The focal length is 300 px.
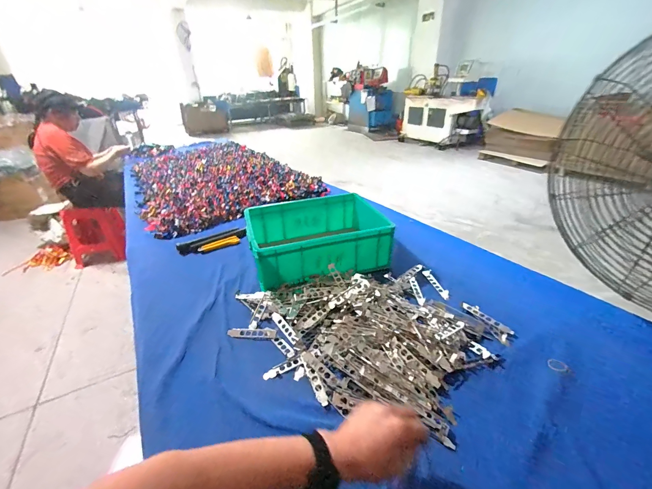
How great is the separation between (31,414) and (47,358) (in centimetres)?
38.2

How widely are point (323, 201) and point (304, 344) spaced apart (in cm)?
57.0

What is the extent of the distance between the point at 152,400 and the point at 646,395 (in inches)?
34.24

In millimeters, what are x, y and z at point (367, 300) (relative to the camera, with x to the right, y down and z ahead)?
(99, 138, 738)

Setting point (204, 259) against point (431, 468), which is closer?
point (431, 468)

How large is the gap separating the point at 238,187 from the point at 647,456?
1.637 m

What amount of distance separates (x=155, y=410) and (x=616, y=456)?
0.736m

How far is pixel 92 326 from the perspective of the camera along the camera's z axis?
1.766 m

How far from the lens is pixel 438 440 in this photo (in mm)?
491

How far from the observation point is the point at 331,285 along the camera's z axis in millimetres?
788

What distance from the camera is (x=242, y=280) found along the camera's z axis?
2.979 ft

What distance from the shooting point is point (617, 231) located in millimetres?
676

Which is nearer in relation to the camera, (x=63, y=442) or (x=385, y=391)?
(x=385, y=391)

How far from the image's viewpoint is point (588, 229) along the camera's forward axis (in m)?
0.737

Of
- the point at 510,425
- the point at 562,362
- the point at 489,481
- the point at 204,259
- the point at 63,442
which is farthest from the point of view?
the point at 63,442

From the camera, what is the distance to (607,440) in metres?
0.477

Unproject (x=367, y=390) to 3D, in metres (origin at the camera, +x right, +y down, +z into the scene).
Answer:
(0.071, 0.259, 0.536)

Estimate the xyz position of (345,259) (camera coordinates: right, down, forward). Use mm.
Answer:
(55, 45, 879)

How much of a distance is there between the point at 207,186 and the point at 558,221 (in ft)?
5.181

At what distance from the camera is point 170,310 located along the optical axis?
801mm

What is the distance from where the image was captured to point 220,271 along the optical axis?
3.124ft

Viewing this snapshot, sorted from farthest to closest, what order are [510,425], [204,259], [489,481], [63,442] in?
1. [63,442]
2. [204,259]
3. [510,425]
4. [489,481]
